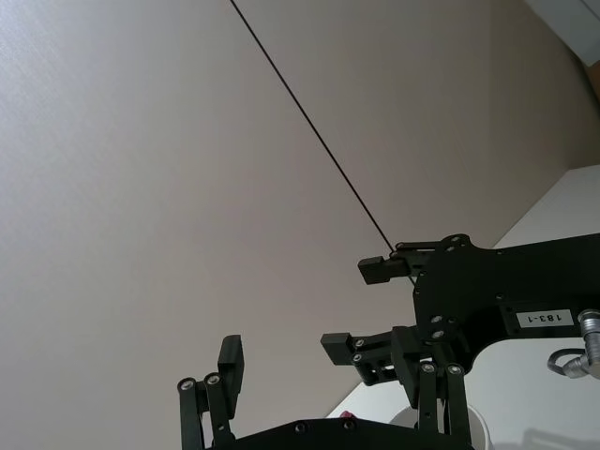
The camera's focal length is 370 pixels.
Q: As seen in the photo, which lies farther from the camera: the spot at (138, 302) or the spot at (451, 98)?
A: the spot at (451, 98)
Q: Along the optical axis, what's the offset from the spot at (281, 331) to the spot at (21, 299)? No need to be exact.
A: -114 mm
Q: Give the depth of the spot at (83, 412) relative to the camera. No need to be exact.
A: 449 mm
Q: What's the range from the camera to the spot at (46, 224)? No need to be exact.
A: 427 mm
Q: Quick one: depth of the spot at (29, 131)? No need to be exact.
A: 411 mm
